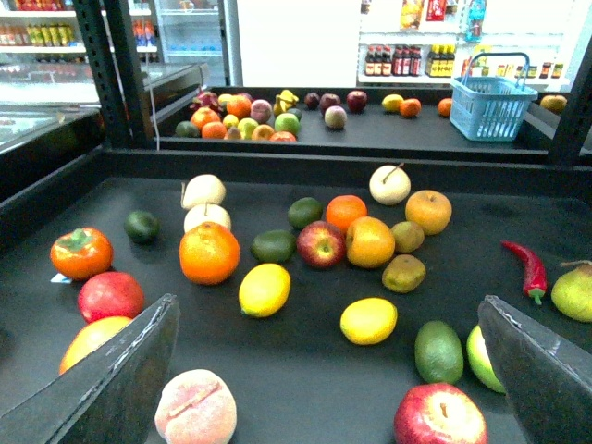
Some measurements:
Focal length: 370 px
Input: Hey, which is nearer the camera, pixel x=469, y=222 or the lemon @ x=265, y=289?
Output: lemon @ x=265, y=289
Input: distance camera the avocado @ x=275, y=244
I need it in centimetres. Leave out the unit.
Output: 68.4
Input: Between the peach @ x=194, y=406 and pixel x=230, y=298, what's closest to the camera?
Output: peach @ x=194, y=406
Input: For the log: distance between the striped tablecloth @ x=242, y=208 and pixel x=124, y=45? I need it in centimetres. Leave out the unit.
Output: Striped tablecloth not found.
